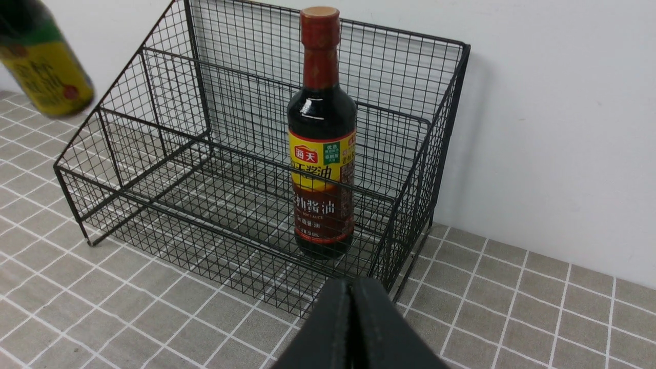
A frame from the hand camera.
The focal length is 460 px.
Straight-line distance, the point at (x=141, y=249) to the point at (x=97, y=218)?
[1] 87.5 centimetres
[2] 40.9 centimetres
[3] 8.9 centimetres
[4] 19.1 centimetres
[3]
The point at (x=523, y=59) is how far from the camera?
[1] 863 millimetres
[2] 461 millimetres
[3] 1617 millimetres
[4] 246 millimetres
[2]
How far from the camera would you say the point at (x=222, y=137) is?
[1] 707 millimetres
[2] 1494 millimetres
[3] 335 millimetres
[1]
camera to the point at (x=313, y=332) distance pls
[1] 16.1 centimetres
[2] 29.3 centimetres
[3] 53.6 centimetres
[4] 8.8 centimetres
[4]
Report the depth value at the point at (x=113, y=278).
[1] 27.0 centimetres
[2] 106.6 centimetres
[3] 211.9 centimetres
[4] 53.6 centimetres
[4]
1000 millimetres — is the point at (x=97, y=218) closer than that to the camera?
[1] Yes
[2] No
[1]
